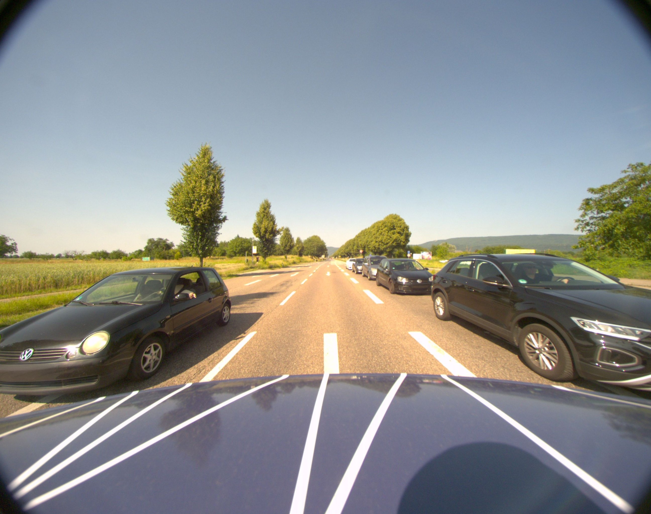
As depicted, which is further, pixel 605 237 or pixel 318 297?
pixel 605 237

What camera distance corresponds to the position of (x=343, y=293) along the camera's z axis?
10529 millimetres

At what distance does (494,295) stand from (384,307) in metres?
4.13

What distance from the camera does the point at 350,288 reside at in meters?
11.7

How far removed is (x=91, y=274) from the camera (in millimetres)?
16100

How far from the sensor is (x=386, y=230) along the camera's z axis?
7699cm

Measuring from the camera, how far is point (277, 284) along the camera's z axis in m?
14.2

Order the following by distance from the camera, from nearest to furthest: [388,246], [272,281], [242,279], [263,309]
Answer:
[263,309]
[272,281]
[242,279]
[388,246]

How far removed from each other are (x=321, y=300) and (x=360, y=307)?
1941 mm

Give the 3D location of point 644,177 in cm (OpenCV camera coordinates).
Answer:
(2895, -749, 2085)

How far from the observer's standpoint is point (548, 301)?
3.14 m

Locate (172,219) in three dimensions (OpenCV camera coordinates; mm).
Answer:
(-12382, -3189, 18295)

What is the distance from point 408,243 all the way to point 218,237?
70.0m

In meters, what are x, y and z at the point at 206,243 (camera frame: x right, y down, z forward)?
(-9.94, -1.36, 18.82)

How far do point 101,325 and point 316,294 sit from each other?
25.5ft

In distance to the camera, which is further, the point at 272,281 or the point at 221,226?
the point at 221,226

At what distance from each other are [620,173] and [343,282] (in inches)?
1179

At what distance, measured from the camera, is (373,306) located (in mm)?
7607

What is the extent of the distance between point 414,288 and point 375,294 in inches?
71.4

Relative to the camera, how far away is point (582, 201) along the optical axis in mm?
24468

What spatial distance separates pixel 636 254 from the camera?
66.0 feet

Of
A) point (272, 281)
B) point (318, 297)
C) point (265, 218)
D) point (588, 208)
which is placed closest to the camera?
point (318, 297)

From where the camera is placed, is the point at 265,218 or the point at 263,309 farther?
the point at 265,218
